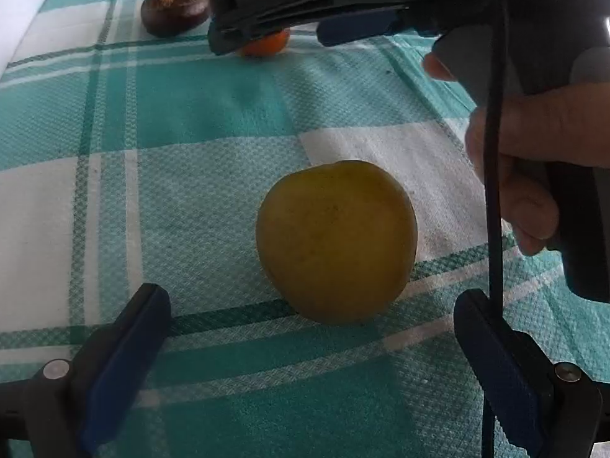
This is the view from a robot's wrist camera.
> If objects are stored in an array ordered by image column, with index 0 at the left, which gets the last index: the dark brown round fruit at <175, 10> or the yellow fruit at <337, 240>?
the yellow fruit
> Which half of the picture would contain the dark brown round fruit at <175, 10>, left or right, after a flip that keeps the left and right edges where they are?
left
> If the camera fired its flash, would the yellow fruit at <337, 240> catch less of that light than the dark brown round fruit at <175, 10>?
no
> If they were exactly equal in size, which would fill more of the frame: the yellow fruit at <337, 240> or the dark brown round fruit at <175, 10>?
the yellow fruit
